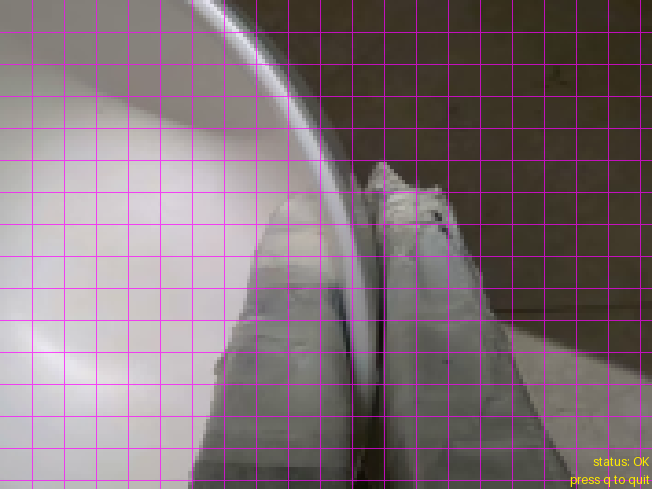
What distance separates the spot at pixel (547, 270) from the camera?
0.640 meters
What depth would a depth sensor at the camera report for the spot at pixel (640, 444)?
0.627 meters
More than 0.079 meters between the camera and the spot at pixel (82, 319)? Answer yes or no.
Yes
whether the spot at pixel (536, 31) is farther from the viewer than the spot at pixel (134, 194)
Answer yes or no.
Yes
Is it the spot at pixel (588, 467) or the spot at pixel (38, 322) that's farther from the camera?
The spot at pixel (588, 467)
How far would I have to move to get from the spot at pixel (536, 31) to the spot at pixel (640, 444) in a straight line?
0.334 meters
